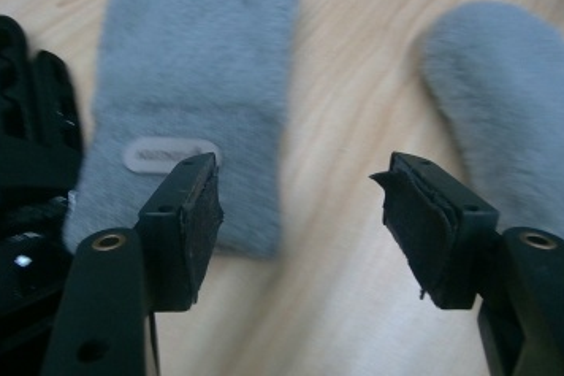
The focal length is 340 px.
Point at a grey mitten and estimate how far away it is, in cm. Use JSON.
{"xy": [197, 97], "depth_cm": 17.4}
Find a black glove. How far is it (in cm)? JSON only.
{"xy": [0, 154], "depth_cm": 15.0}
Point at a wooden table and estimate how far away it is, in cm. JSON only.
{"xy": [341, 297], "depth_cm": 14.9}
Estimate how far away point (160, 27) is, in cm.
19.3
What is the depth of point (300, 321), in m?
0.144
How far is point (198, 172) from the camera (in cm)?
9.3
